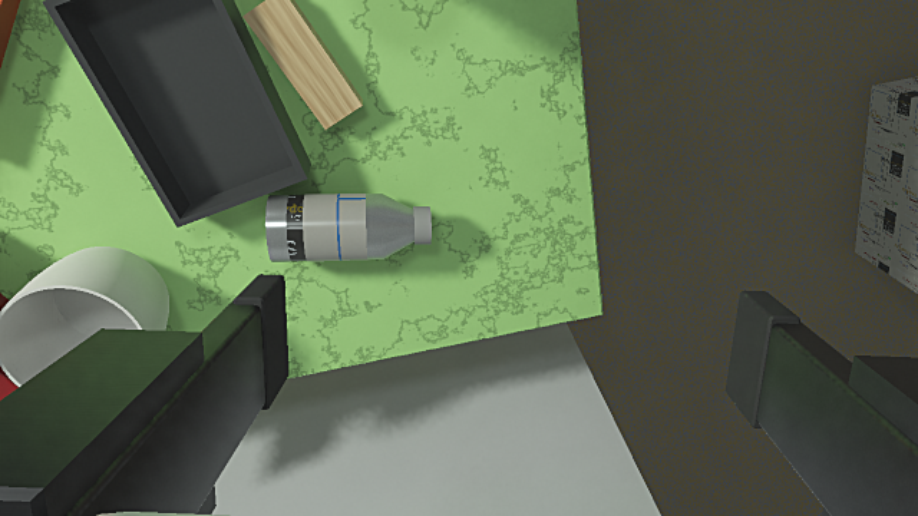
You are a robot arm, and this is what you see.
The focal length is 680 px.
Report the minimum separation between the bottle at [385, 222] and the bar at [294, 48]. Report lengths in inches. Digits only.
2.0
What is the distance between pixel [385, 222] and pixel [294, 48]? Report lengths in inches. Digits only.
5.5
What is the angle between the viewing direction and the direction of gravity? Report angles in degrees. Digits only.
26
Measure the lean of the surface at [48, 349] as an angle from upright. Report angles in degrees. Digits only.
5
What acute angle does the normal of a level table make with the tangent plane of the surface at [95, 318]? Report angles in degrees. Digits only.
90
